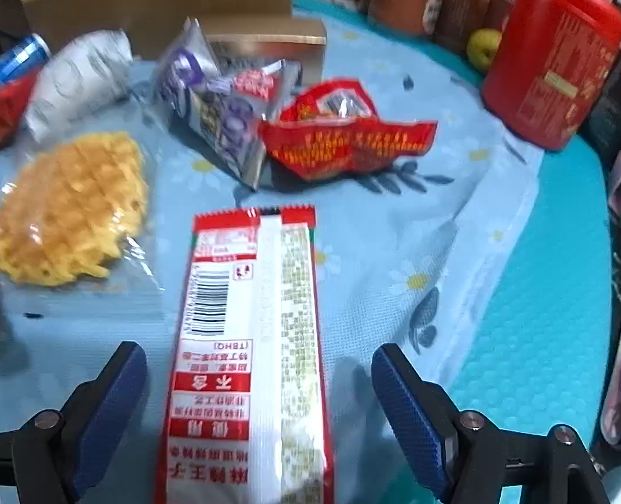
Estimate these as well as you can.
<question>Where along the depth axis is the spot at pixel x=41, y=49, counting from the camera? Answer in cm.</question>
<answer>Roughly 18cm</answer>
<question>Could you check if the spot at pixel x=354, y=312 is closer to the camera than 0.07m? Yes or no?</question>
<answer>No</answer>
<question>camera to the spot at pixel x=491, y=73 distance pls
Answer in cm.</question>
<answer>Roughly 27cm</answer>
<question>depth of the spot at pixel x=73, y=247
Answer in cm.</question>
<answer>Roughly 12cm</answer>
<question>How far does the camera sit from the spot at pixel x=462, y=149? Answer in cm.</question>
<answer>Roughly 23cm</answer>
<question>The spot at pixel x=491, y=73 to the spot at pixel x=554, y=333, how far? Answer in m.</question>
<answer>Roughly 0.24m</answer>
